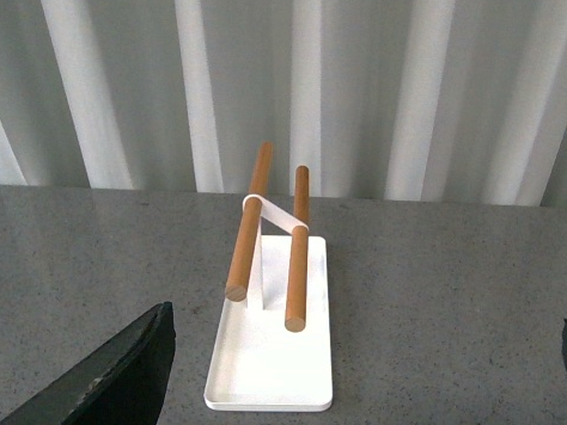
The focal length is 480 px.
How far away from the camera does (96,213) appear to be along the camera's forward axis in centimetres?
67.4

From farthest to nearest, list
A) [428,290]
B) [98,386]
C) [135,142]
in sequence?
1. [135,142]
2. [428,290]
3. [98,386]

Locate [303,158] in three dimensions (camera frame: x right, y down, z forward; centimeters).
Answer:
(2.9, -7.7, 68.4)

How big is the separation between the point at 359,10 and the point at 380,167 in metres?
0.224

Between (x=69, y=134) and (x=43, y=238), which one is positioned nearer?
(x=43, y=238)

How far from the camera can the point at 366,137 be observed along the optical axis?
676 mm

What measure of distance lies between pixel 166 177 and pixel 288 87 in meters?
0.244

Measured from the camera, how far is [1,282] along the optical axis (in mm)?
545

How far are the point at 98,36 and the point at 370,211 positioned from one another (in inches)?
16.50

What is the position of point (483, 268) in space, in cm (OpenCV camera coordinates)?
(24.3, 6.7, 55.9)

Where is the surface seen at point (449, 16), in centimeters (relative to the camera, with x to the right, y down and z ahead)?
(19.6, -23.3, 55.4)

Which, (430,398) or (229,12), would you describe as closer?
(430,398)

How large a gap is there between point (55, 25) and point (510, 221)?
647 millimetres

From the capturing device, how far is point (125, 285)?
53.7cm

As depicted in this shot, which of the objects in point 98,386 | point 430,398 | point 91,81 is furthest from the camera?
point 91,81

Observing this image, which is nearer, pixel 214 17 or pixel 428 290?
pixel 428 290

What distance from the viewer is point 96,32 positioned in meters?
0.609

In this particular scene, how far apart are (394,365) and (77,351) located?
29.4cm

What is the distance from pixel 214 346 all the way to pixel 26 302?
8.35 inches

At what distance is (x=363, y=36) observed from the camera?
59.3cm

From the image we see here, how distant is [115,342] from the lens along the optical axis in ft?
0.282

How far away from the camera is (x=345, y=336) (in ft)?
1.524

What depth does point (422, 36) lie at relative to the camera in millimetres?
575
